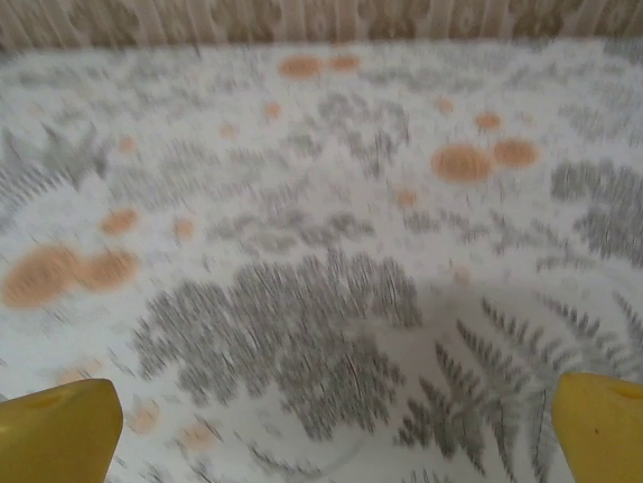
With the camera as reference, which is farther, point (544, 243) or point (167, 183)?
point (167, 183)

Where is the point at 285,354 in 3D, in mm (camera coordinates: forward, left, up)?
(228, 19, -58)

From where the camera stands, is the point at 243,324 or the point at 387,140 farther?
the point at 387,140

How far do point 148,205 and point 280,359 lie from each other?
0.487 feet

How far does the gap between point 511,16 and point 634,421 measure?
43.7cm

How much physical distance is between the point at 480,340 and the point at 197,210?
193 millimetres

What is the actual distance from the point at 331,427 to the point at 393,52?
1.100 feet

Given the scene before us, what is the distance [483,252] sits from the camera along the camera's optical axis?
25.9 cm

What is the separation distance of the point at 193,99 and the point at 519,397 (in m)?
0.329

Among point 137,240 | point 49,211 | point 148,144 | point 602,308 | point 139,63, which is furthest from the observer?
point 139,63

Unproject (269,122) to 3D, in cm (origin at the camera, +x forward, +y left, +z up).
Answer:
(34.8, 4.2, 9.5)

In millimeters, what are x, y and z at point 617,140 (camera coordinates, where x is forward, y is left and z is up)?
(311, -217, 74)

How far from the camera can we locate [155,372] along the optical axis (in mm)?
226

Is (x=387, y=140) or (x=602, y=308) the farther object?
(x=387, y=140)

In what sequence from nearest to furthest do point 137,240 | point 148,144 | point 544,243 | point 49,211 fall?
point 544,243
point 137,240
point 49,211
point 148,144

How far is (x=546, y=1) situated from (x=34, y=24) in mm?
499

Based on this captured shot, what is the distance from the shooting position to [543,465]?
7.42 inches

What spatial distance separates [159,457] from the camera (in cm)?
20.1

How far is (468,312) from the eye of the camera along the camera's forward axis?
0.773 feet

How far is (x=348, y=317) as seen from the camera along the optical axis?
238 mm

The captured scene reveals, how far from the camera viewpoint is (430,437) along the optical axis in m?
0.199

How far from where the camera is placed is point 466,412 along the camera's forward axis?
0.669 feet

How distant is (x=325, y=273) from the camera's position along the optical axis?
256 mm
